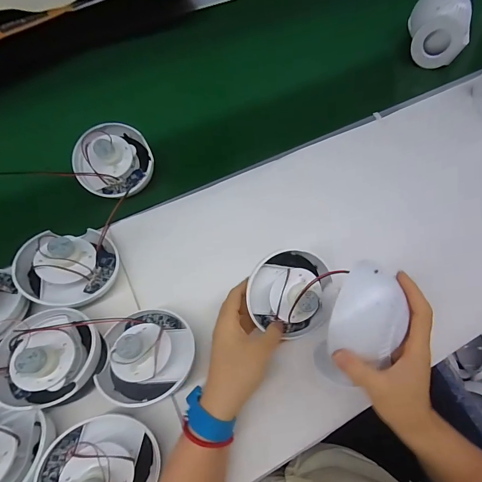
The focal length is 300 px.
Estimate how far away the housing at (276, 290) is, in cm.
36.8
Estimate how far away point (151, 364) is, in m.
0.31
